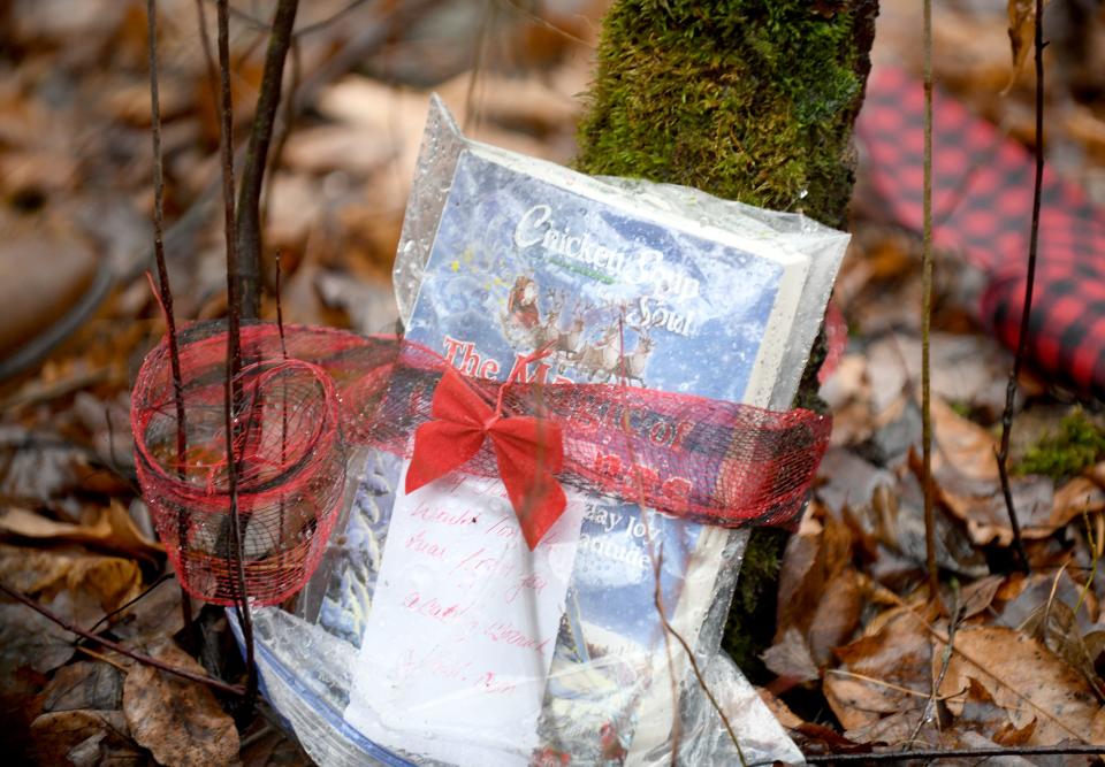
Tell me the distance from the viewpoint to the fallen leaf at (815, 591). Tell me briefly.
I'd estimate 0.670 m.
depth of the red mesh ribbon at (390, 409)
Tell me briefly.
The depth is 0.603 m.
Tell me if the ribbon knot is farther away than the surface at (2, 314). Reply YES or NO.
NO
depth of the surface at (584, 472)
Tell me briefly.
I'd estimate 0.583 m.
How long would a straight line from the fallen leaf at (815, 591) to the ribbon knot at (508, 442) be? Tell me briefly.
Roughly 0.184 m in a straight line.
Can you measure the red mesh ribbon at (390, 409) to the surface at (515, 381)? Tell me briefly.
0.055 m
How far away does the surface at (515, 381) sit from the point where this was shot? Tell me briefly.
Close to 0.594 m.
